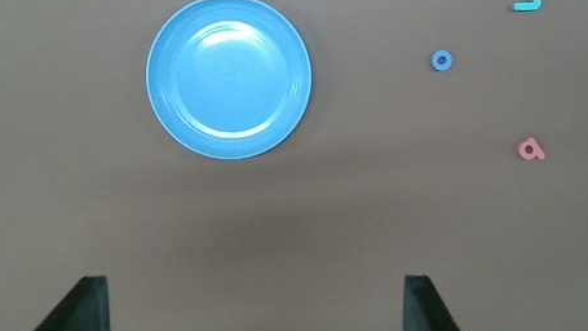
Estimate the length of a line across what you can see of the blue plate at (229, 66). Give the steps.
Physical size ≈ 19.8 cm
Opposite edges: (146, 76), (310, 76)
Size in the image = 310 − 146 = 164 px
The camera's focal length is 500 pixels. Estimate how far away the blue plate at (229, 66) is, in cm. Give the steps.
Distance = focal length × physical size ÷ size in the image = 500 × 19.8 ÷ 164 = 60.4 cm
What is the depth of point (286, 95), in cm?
61.8
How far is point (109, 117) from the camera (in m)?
0.629
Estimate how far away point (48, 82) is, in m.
0.624
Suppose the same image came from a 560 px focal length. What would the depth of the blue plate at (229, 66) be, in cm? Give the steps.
Distance = focal length × physical size ÷ size in the image = 560 × 19.8 ÷ 164 = 67.6 cm
